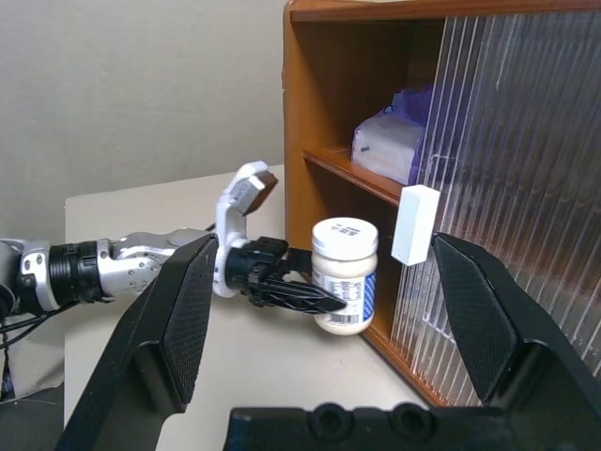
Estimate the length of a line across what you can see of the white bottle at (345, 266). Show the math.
True span ≈ 10.5 cm
Edge pixels: (345, 217), (345, 334)
Apparent span = 334 - 217 = 117 px
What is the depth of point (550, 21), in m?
0.176
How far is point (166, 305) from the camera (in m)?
0.075
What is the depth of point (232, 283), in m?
0.335
